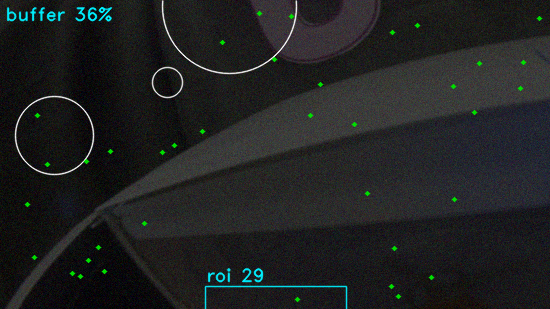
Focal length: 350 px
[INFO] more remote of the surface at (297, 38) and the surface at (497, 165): The surface at (297, 38)
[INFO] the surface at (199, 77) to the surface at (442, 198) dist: 68.2 centimeters
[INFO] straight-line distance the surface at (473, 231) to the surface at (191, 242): 26.4 centimeters
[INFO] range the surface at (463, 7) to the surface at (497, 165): 46.6 centimeters
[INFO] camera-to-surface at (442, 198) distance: 7.3 centimeters
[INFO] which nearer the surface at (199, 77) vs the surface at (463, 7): The surface at (463, 7)
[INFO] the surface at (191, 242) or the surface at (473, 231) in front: The surface at (191, 242)
